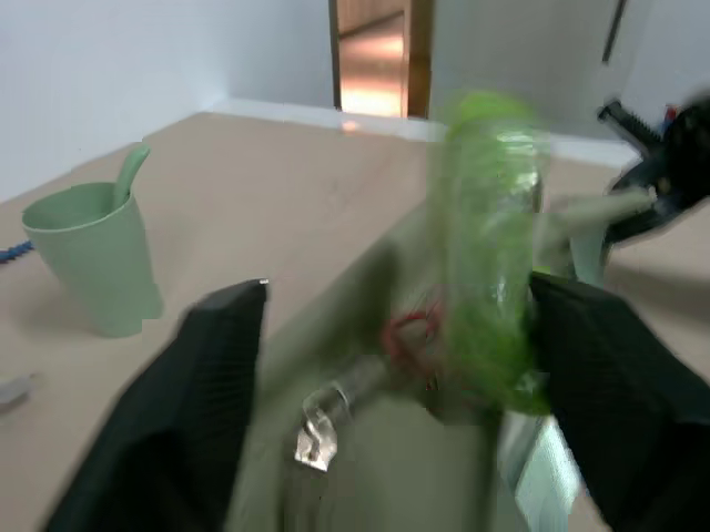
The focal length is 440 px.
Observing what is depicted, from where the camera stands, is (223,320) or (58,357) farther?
(58,357)

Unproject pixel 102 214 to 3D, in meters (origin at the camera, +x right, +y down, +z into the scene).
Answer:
(-0.190, -0.038, 0.326)

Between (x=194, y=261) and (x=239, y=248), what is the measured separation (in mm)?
43

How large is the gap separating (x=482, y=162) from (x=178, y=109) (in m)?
0.771

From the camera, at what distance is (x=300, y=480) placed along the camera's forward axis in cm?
23.7

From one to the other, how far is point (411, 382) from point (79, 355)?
0.244 m

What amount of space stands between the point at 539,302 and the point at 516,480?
0.615 feet

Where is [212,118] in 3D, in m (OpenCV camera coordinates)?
(-0.251, -0.260, 0.767)

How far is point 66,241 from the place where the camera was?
0.280 metres

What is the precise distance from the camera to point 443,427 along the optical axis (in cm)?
25.6

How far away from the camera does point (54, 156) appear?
0.572 m

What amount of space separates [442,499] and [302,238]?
27.9cm

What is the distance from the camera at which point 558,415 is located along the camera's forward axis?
0.080 meters

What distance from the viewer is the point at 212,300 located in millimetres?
87

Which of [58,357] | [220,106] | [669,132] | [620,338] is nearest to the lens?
[620,338]

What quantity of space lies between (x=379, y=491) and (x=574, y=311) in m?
0.193

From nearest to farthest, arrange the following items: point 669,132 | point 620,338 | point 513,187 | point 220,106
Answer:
point 620,338 → point 513,187 → point 669,132 → point 220,106

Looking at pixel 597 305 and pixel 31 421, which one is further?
pixel 31 421

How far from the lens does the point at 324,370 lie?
0.290 m

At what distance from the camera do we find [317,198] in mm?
507

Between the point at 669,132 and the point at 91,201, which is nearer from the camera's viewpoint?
the point at 669,132

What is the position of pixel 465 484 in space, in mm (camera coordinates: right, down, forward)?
(59, 117, 231)

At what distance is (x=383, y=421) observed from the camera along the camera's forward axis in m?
0.262
